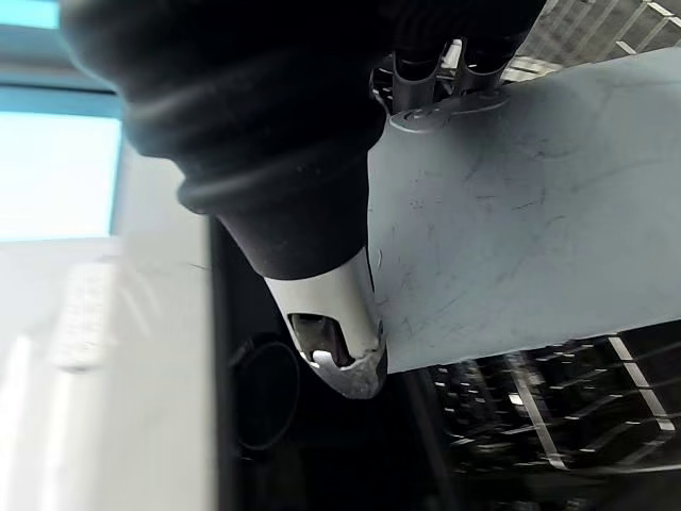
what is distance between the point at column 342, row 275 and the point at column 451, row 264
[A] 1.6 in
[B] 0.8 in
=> A
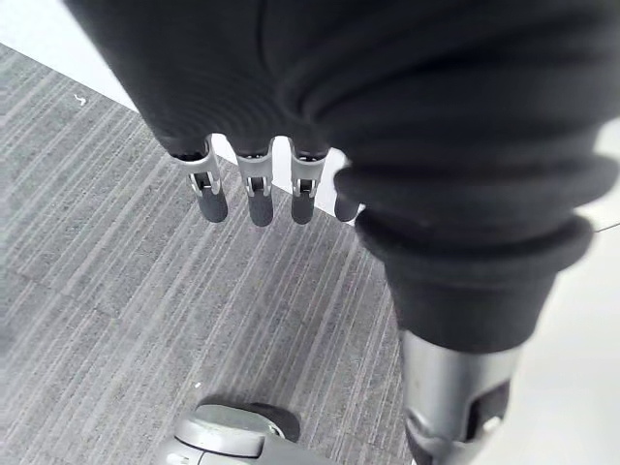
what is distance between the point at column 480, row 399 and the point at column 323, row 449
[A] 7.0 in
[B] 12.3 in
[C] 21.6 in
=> C
